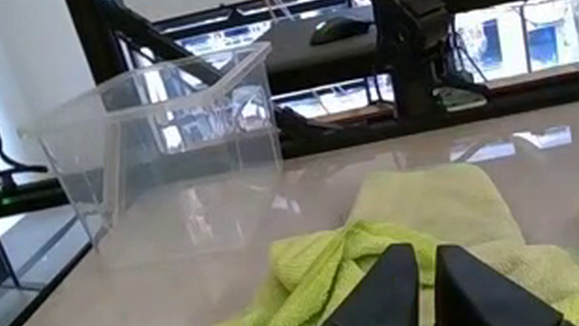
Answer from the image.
Let me know the depth of the surface at 450,59. A rough figure will do. Answer in a sentence.
Answer:
The distance from the camera to the surface at 450,59 is 0.75 metres.
Let me know the depth of the surface at 180,53. A rough figure will do. Answer in a sentence.
Answer:
The distance from the camera to the surface at 180,53 is 0.79 metres.
Let me know the depth of the surface at 231,55. A rough figure will do. Answer in a sentence.
Answer:
The distance from the camera to the surface at 231,55 is 0.75 metres.
Let me know the depth of the surface at 523,83. A rough figure will do. Answer in a sentence.
Answer:
The distance from the camera to the surface at 523,83 is 0.76 metres.
Let me know the depth of the surface at 296,150. A rough figure will do. Answer in a sentence.
Answer:
The distance from the camera to the surface at 296,150 is 0.78 metres.
